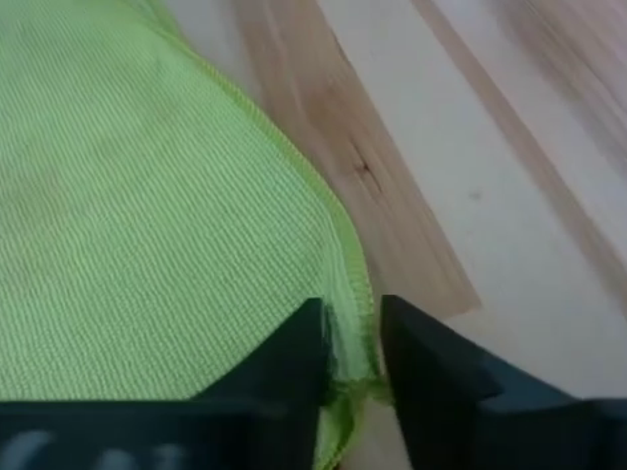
As far as I can tell, the surface at (453, 29) is 18 centimeters from the camera.
From the viewpoint of this photo, the surface at (537, 174) is 14 centimeters away.
The surface at (449, 152) lies at roughly 15 centimeters from the camera.
